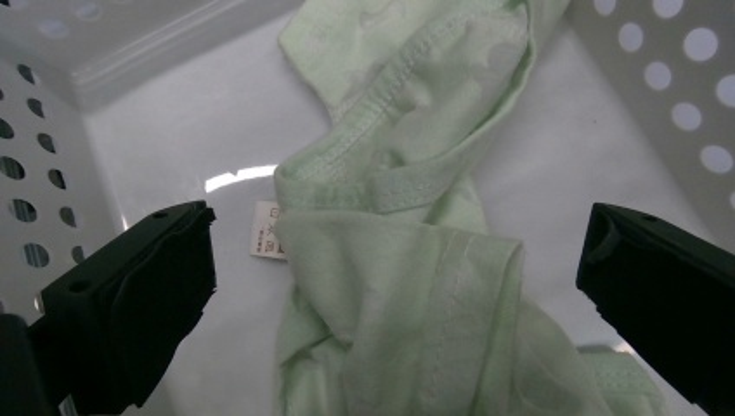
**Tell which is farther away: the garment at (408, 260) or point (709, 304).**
the garment at (408, 260)

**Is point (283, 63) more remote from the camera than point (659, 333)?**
yes

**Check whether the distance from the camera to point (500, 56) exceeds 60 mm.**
yes

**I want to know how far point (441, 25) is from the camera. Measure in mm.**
123 mm

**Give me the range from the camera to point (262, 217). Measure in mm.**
142 mm

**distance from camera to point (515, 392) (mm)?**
87 mm

